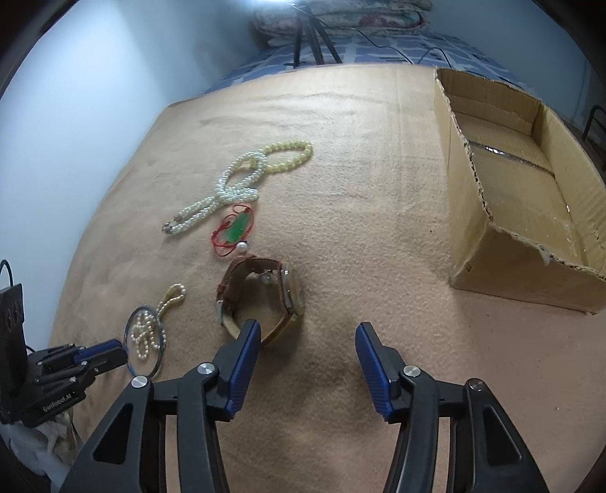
**Question:** Which is the more distant of point (236, 180) and point (272, 356)?
**Answer:** point (236, 180)

**Question:** Give me the depth of point (151, 96). [mm] Just the number.
**Answer:** 391

**Question:** How much further from the camera does point (313, 152) appear to be than point (261, 407)? [mm] Just the number.
**Answer:** 94

**Question:** Tell me whether point (138, 342) is closer to the camera than point (230, 446). (Y/N)
**Answer:** N

